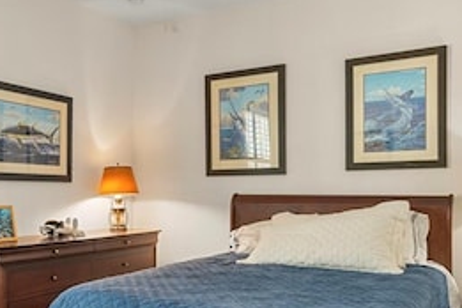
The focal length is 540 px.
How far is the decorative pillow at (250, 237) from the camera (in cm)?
401.4
